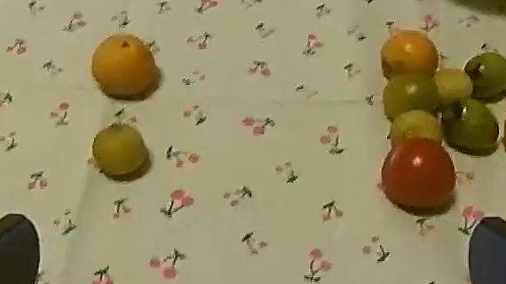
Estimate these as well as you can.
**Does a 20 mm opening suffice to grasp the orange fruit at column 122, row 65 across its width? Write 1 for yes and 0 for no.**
0

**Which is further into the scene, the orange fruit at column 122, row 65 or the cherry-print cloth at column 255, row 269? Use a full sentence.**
As for the orange fruit at column 122, row 65 and the cherry-print cloth at column 255, row 269, the farther away is the orange fruit.

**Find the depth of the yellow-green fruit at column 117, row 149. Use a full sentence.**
The yellow-green fruit at column 117, row 149 sits 323 mm from the camera.

